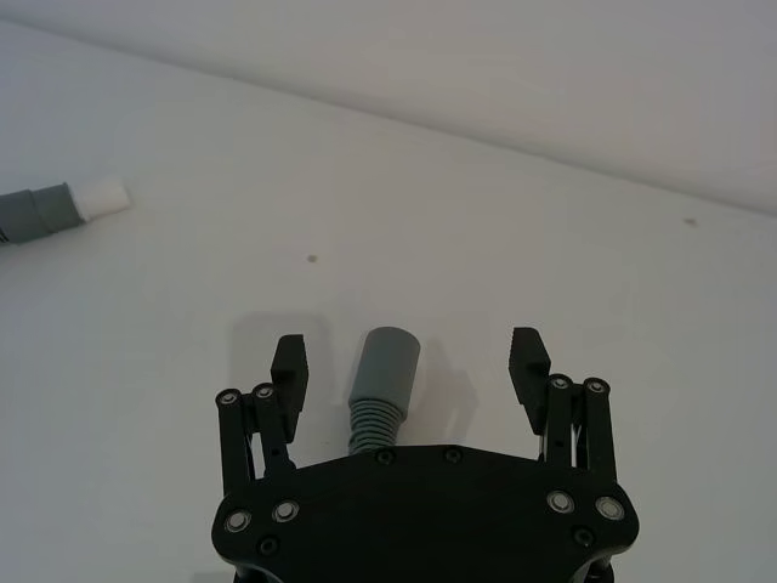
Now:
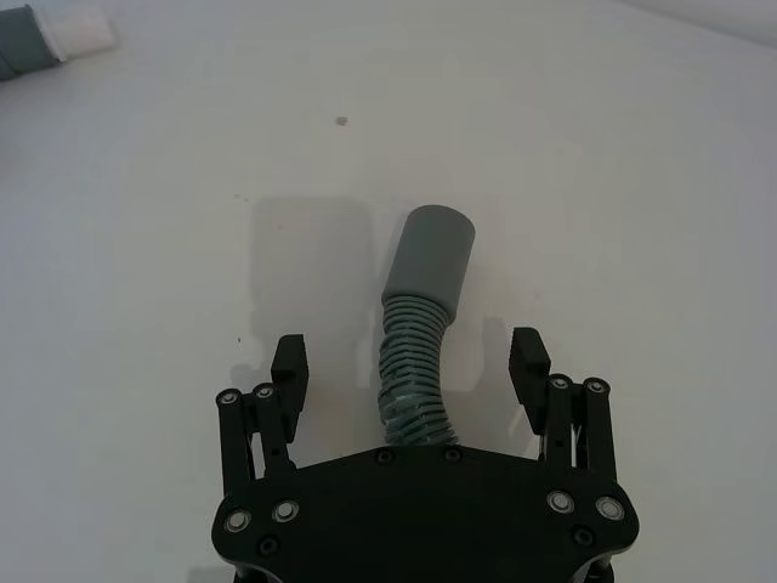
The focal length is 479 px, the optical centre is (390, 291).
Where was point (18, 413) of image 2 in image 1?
[42, 520]
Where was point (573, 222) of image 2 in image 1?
[500, 331]
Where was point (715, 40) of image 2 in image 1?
[600, 183]
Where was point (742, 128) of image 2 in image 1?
[625, 249]
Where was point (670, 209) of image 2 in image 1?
[576, 316]
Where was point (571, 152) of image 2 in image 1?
[495, 275]
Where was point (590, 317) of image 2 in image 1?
[518, 407]
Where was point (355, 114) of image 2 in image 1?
[323, 253]
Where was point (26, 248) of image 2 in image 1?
[53, 375]
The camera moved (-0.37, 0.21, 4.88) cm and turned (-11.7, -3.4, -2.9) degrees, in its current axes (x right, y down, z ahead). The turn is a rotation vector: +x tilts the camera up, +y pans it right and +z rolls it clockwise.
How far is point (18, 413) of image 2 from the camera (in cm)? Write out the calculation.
Same point in image 1: (42, 520)
Lens distortion: small
With the camera's turn undone = (42, 520) rotated by (11.7, 3.4, 2.9) degrees = (97, 388)
Disparity in x = 97 - 18 = 79 px
Pixels from centre = 97 - 390 = -293 px
Depth = (focal length * move right - pixels from centre * move ahead) / disparity = (479 * (-0.37) - (-293) * 4.88) / 79 = (-177.23 - (-1429.84)) / 79 = 1252.61 / 79 = 15.9 cm
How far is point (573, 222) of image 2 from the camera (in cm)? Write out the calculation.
Same point in image 1: (500, 331)
Lens distortion: small
With the camera's turn undone = (500, 331) rotated by (11.7, 3.4, 2.9) degrees = (531, 239)
Disparity in x = 531 - 573 = -42 px
Pixels from centre = 531 - 390 = 141 px
Depth = (focal length * move right - pixels from centre * move ahead) / disparity = (479 * (-0.37) - 141 * 4.88) / (-42) = (-177.23 - 688.08) / (-42) = -865.31 / (-42) = 20.6 cm
